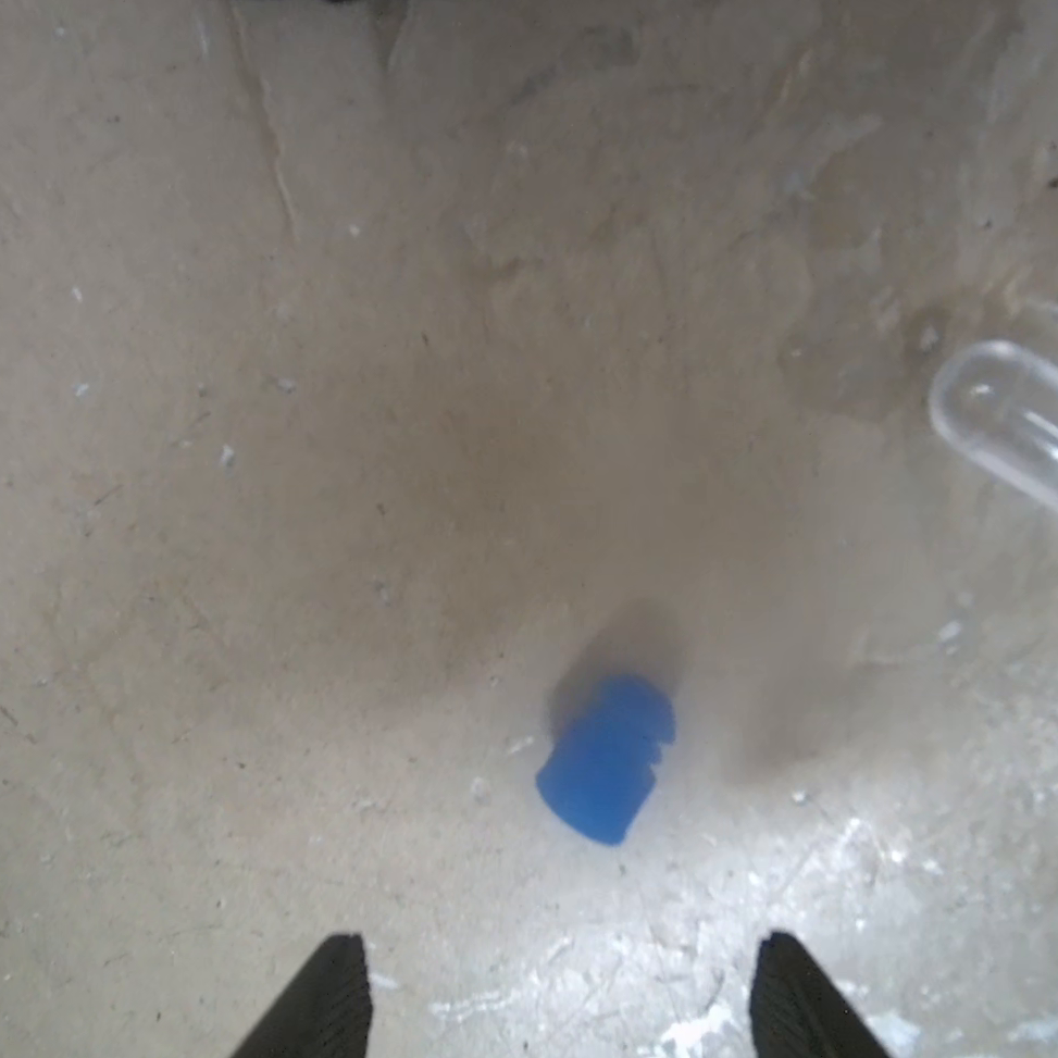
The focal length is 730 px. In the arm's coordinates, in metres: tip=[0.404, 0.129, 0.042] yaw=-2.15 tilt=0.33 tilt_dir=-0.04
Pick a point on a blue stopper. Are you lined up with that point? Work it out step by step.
Blue stopper: pixel (606, 755)
Going straight down, the gripper lands at: (590, 850)
Gap right in the image ≈ 0.003 m
Gap up in the image ≈ 0.022 m
Image right, in the arm's axes = (cos(yaw), sin(yaw)) = (cos(-2.15), sin(-2.15)) = (-0.547, -0.837)
Image up, in the arm's axes = (-sin(yaw), cos(yaw)) = (0.837, -0.547)
Move = gap right * image right + gap up * image up = 0.003 * (-0.547, -0.837) + 0.022 * (0.837, -0.547) = (0.017, -0.015) m
Goal = tip + move = (0.404, 0.129) + (0.017, -0.015) = (0.421, 0.114) m
Length of the move = sqrt(0.017^2 + (-0.015)^2) = 0.023 m
Lined up (within 0.02 m)? 0.023 >= 0.02, so no
